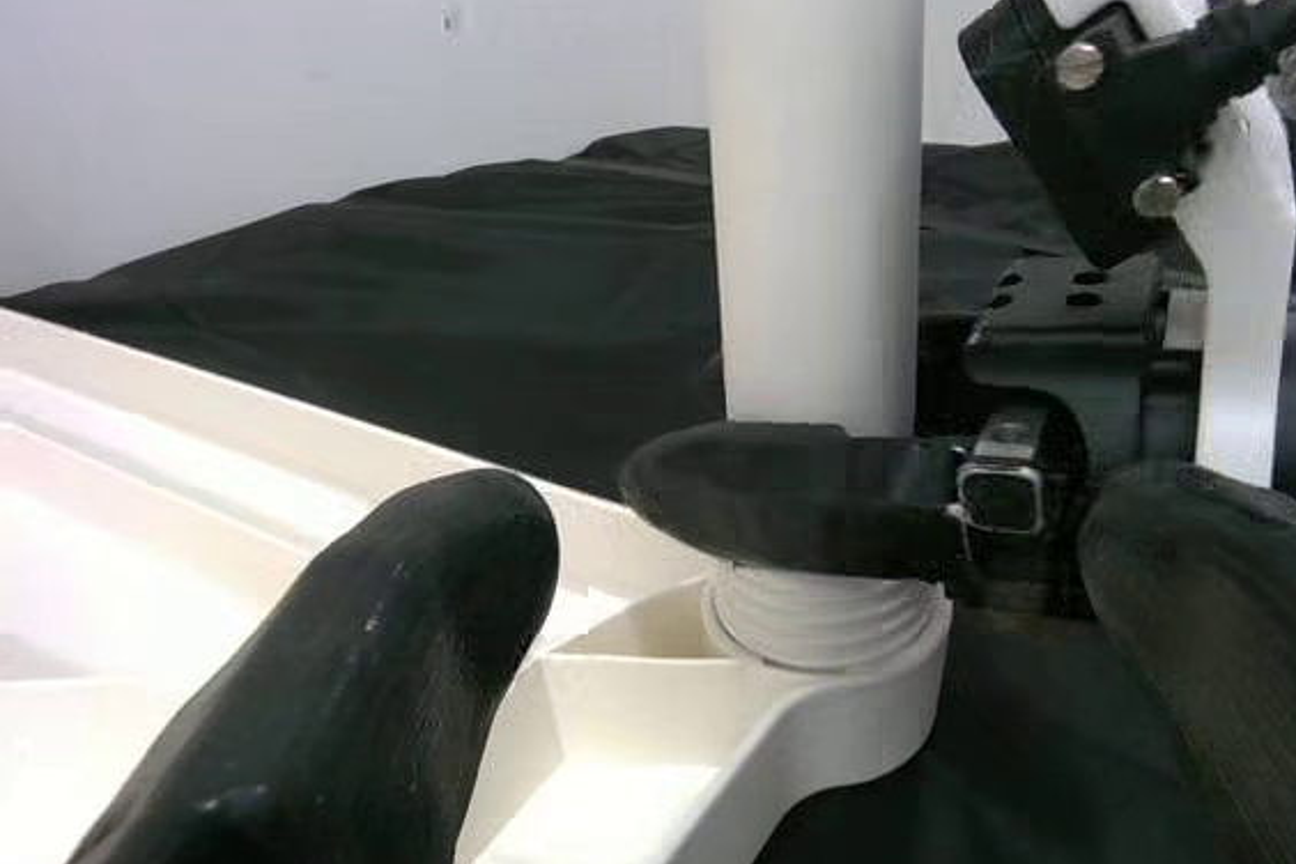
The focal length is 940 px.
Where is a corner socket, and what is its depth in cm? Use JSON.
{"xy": [837, 633], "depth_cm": 16.9}
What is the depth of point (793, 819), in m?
0.19
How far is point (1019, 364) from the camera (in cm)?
14.7
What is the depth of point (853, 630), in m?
0.17
